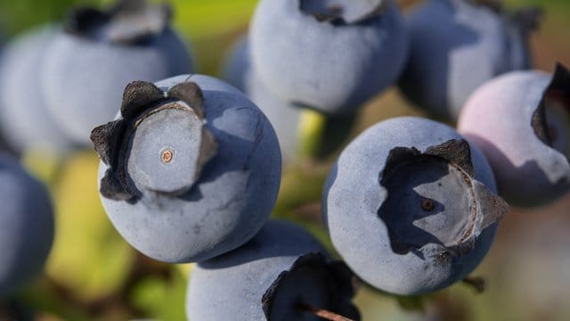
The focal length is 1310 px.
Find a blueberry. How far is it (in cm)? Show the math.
Position in the image: (188, 168)
Opposite edges: (163, 80), (211, 257)
Size in the image = sqrt((211 - 163)**2 + (257 - 80)**2) = 183 px
Physical size ~ 1.5 cm
Distance from the camera = focal length * physical size / size in the image = 1310 * 1.5 / 183 = 10.7 cm
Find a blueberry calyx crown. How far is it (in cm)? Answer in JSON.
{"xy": [430, 196], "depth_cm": 10.9}
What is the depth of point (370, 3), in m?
0.12
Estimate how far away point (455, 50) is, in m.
0.13
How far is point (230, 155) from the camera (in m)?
0.10
